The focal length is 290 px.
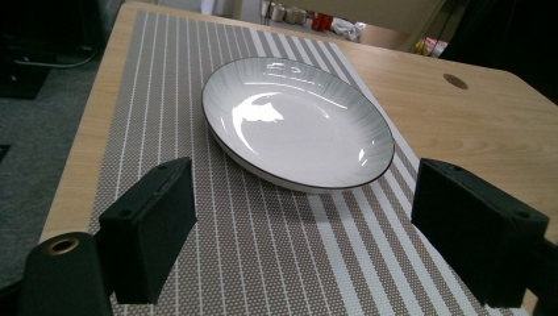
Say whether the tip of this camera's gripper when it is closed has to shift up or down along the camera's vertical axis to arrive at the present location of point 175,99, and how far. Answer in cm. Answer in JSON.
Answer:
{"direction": "up", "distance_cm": 6.3}

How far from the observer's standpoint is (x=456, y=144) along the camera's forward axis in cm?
36.2

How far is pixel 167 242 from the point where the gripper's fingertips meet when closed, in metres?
0.056

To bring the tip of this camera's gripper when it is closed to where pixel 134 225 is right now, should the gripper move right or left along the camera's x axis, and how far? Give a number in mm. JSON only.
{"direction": "left", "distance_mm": 41}

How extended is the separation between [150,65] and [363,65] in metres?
0.312

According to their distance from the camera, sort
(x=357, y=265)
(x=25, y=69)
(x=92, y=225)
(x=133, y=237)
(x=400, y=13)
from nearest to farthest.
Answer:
1. (x=133, y=237)
2. (x=92, y=225)
3. (x=357, y=265)
4. (x=25, y=69)
5. (x=400, y=13)

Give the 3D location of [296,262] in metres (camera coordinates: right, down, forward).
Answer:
(0.012, 0.070, 0.193)

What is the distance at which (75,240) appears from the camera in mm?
61

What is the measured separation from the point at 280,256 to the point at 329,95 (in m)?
0.196

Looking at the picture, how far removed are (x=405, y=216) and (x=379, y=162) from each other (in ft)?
0.174

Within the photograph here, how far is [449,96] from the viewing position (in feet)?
1.504

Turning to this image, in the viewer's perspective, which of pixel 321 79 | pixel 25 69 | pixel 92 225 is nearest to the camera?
pixel 92 225

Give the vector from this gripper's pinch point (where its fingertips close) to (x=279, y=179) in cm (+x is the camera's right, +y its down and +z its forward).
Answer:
(-0.9, 0.7, 8.5)

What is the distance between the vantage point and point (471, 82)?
1.751 feet

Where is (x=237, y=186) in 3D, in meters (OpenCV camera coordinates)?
(-0.032, 0.022, 0.222)

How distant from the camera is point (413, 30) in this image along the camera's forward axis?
1844 millimetres

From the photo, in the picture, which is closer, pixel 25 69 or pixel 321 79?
pixel 321 79

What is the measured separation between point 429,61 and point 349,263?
49.8 centimetres

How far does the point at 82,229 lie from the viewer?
16.9 cm

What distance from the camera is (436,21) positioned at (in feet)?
6.181

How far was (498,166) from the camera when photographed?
13.89 inches

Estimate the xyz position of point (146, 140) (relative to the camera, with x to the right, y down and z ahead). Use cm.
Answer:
(-10.6, -1.4, 22.8)

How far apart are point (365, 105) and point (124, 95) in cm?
23.6

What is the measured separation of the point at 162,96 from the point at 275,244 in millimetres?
174

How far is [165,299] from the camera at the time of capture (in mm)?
157

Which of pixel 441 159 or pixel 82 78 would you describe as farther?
pixel 82 78

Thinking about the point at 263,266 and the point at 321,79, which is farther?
the point at 321,79
